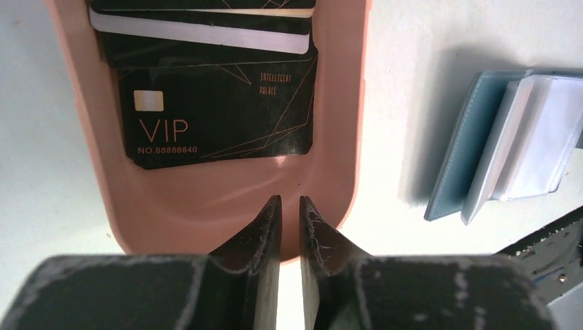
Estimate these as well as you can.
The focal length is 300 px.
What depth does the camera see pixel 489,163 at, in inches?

7.1 inches

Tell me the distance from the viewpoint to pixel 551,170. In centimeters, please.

24.2 centimeters

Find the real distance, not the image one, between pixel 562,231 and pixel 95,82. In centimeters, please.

42.0 centimeters

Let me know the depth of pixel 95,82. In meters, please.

0.101 meters

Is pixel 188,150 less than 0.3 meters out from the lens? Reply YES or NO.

YES

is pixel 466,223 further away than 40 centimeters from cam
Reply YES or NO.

NO

